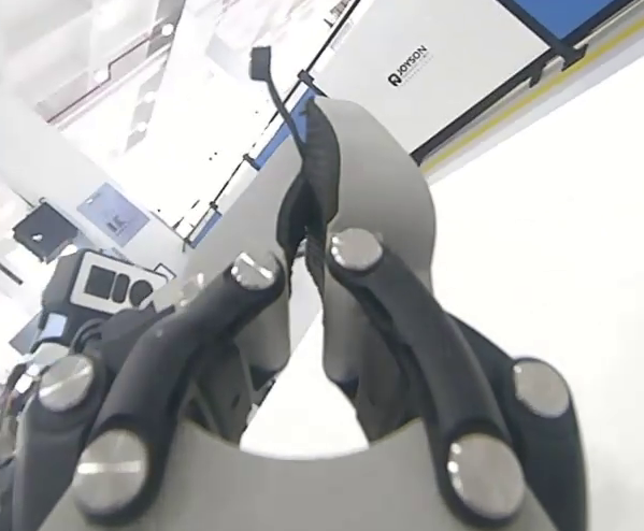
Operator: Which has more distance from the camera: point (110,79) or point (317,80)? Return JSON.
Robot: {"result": "point (110,79)"}
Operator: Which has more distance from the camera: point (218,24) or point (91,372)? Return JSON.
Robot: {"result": "point (218,24)"}
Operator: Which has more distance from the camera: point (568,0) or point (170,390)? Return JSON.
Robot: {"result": "point (568,0)"}
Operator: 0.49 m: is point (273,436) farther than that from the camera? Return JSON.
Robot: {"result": true}
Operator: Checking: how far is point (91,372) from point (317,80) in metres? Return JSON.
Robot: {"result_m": 3.21}
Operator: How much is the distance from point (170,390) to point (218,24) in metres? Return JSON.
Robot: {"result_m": 8.19}
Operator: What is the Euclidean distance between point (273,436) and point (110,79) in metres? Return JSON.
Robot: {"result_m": 7.82}
